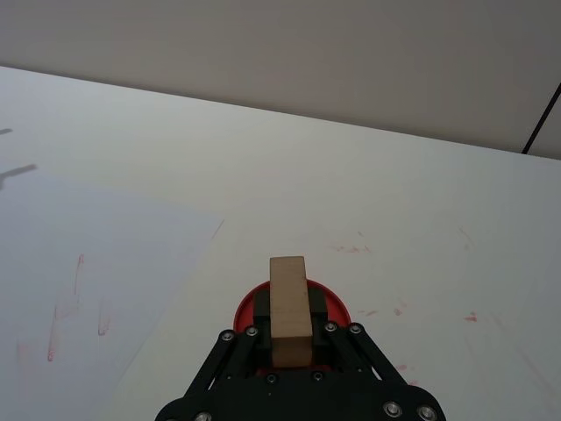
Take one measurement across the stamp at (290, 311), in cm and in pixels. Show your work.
True size ≈ 1.7 cm
Edges: (270, 313), (311, 311)
Apparent size = √((311 - 270)² + (313 - 311)²) = 41 px
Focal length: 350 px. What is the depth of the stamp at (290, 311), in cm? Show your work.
Distance from the camera = focal length × true size / apparent size = 350 × 1.7 / 41 = 14.5 cm
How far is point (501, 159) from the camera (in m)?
0.335
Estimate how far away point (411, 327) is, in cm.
21.4
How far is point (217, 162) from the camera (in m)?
0.320
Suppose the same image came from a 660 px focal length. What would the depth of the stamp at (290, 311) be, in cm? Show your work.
Distance from the camera = focal length × true size / apparent size = 660 × 1.7 / 41 = 27.4 cm
